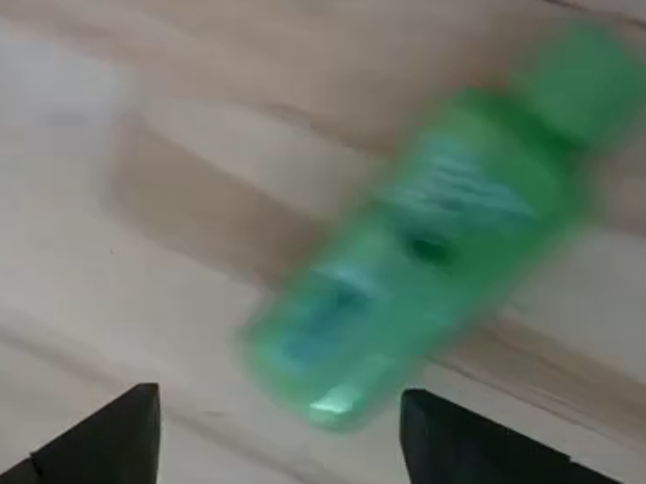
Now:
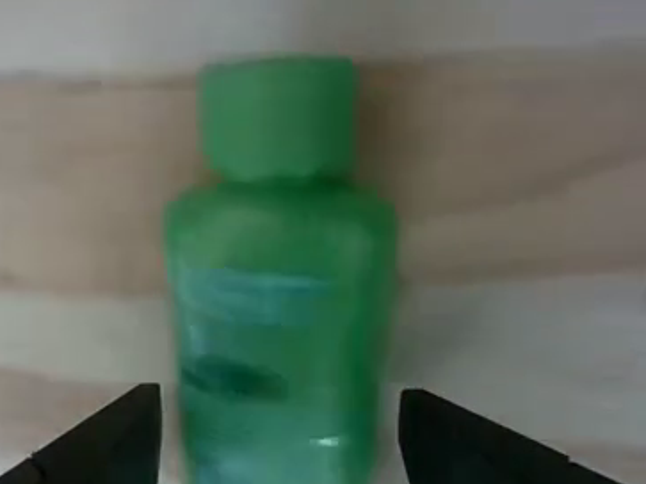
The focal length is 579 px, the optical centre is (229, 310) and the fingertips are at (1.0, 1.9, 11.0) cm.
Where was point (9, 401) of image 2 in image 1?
[226, 211]
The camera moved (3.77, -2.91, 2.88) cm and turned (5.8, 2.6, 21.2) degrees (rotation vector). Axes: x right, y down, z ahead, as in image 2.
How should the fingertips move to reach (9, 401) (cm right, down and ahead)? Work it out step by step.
In image 1: (226, 211)
Lens distortion: small
With the camera's turn undone = (226, 211) rotated by (-5.8, -2.6, -21.2) degrees = (176, 281)
Shift in x = 176 - 9 = 167 px
Pixels from centre = 176 - 229 = -53 px
Depth = (focal length * move right - pixels from centre * move ahead) / shift = (579 * 3.77 - (-53) * 2.88) / 167 = (2182.83 - (-152.64)) / 167 = 2335.47 / 167 = 14.0 cm
Right of the camera = (x - centre x) * depth / focal length = (9 - 229) * 14.0 / 579 = -5.3 cm
Down from the camera = (y - centre y) * depth / focal length = (401 - 310) * 14.0 / 579 = 2.2 cm
From the fingertips = (right, down, depth) - fingertips = (-5.3, 2.2, 14.0) - (1.0, 1.9, 11.0) = (-6.3, 0.3, 3.0) cm
Is that point where the fingertips would close? no
